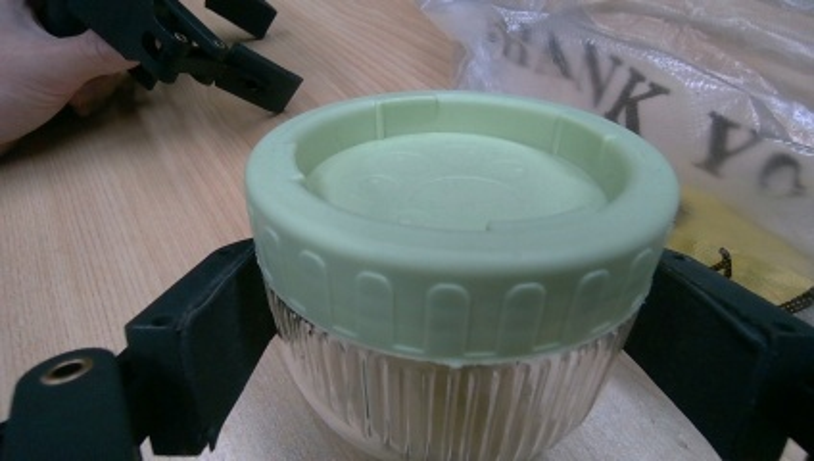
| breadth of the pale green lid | 6.5 cm |
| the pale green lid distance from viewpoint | 8.3 cm |
